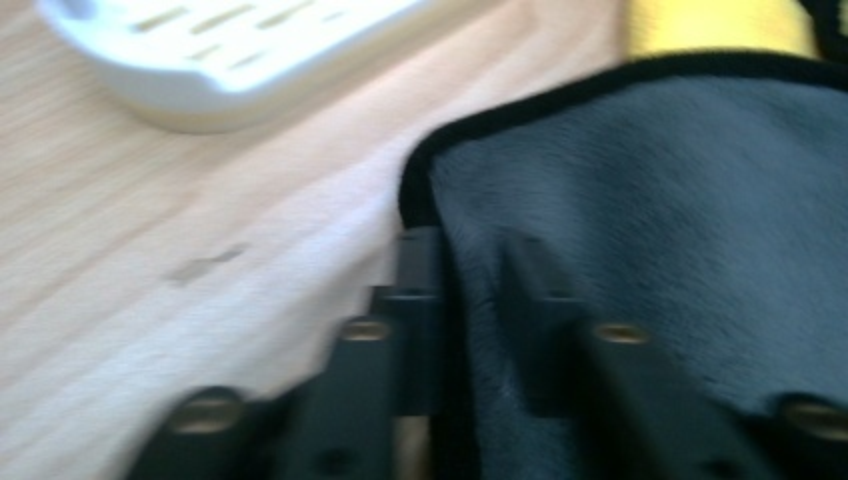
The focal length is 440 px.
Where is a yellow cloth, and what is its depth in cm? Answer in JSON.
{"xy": [675, 25], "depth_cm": 15.3}
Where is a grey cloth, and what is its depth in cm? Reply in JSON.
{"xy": [673, 183], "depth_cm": 11.5}
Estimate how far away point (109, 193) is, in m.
0.115
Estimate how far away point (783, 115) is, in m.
0.136
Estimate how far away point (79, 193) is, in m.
0.114
